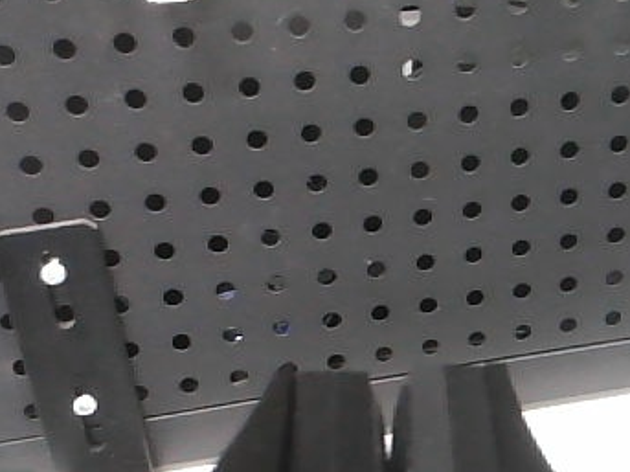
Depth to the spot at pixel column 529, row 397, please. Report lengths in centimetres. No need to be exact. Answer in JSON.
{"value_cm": 32}
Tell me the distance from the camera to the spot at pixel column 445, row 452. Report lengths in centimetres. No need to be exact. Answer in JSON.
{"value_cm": 9}
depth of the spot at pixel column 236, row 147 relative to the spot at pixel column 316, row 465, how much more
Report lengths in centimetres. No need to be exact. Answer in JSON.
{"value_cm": 18}
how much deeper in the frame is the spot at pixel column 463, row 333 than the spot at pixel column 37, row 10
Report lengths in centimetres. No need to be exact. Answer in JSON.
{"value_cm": 5}
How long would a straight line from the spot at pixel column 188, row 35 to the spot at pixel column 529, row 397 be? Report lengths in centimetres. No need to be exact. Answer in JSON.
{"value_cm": 17}
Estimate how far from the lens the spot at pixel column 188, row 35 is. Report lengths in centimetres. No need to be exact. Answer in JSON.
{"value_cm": 26}
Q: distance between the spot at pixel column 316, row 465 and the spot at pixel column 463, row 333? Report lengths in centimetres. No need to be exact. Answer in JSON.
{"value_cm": 22}
